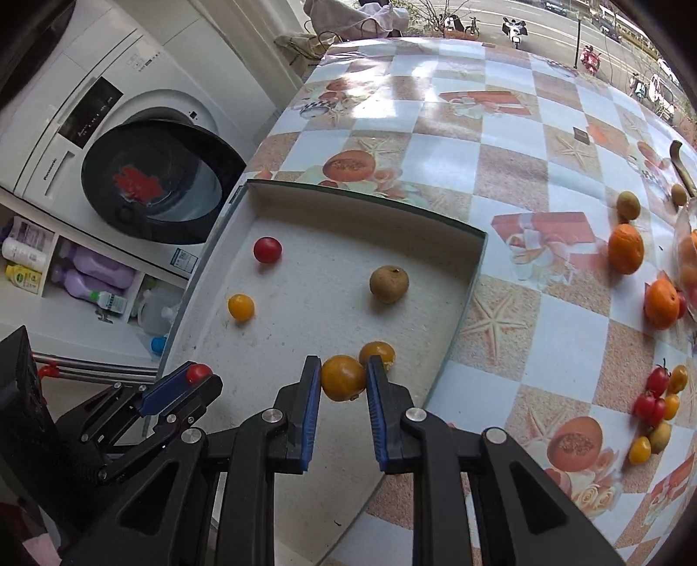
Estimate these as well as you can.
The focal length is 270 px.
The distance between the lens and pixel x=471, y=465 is 62 mm.
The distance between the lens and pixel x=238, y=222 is 233 mm.
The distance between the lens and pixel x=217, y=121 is 725 mm.
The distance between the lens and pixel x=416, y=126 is 218 mm.
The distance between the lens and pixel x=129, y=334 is 672 mm.
